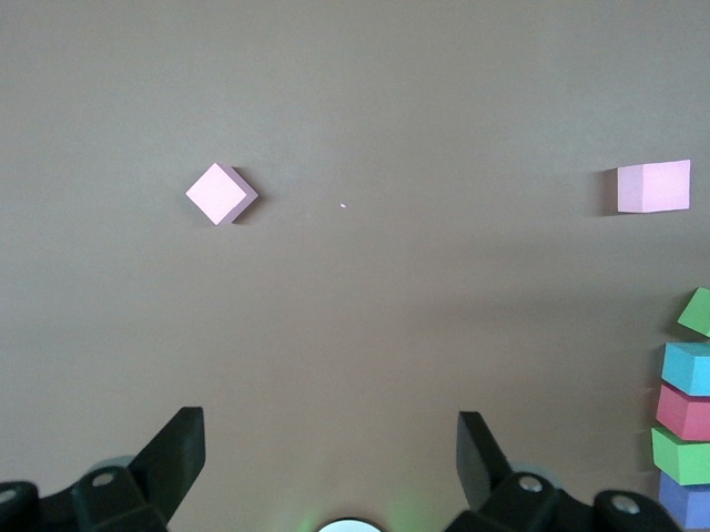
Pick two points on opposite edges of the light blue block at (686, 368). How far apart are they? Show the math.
Physical size: about 7.2 cm
Edges: (686, 343), (686, 392)
Size in the image = 392 - 343 = 49 px
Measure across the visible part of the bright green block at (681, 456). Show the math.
Physical size: about 6.7 cm
Edges: (681, 439), (681, 484)
Size in the image = 484 - 439 = 45 px
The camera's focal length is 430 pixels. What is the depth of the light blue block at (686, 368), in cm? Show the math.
Distance from the camera = focal length * physical size / size in the image = 430 * 7.2 / 49 = 63.2 cm
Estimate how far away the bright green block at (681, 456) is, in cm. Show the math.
Distance from the camera = focal length * physical size / size in the image = 430 * 6.7 / 45 = 64.0 cm
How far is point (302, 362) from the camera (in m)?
0.677
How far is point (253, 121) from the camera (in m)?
0.619
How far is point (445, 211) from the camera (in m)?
0.629
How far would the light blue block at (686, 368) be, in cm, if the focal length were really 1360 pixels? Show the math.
Distance from the camera = focal length * physical size / size in the image = 1360 * 7.2 / 49 = 199.8 cm
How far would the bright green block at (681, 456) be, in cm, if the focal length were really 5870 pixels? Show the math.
Distance from the camera = focal length * physical size / size in the image = 5870 * 6.7 / 45 = 874.0 cm
